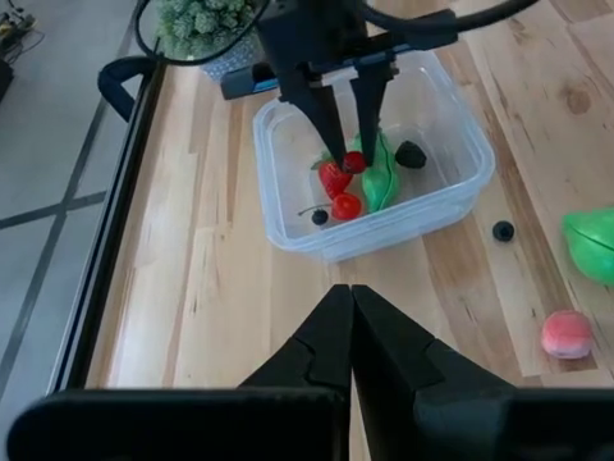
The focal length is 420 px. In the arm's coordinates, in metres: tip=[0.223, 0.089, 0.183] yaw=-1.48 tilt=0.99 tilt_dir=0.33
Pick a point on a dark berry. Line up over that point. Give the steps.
Dark berry: at (504, 231)
Going straight down, the gripper lands at: (440, 427)
Offset right in the image ≈ 0.068 m
Offset up in the image ≈ 0.131 m
Image right, in the arm's axes = (cos(yaw), sin(yaw)) = (cos(-1.48), sin(-1.48)) = (0.091, -0.996)
Image up, in the arm's axes = (-sin(yaw), cos(yaw)) = (0.996, 0.091)
Move = offset right × image right + offset up × image up = 0.068 × (0.091, -0.996) + 0.131 × (0.996, 0.091) = (0.137, -0.056) m
New position = tip + move = (0.223, 0.089) + (0.137, -0.056) = (0.360, 0.033) m
Length of the move = √(0.137² + (-0.056)²) = 0.148 m
Lined up to begin with (within 0.02 m)? 0.148 ≥ 0.02, so no
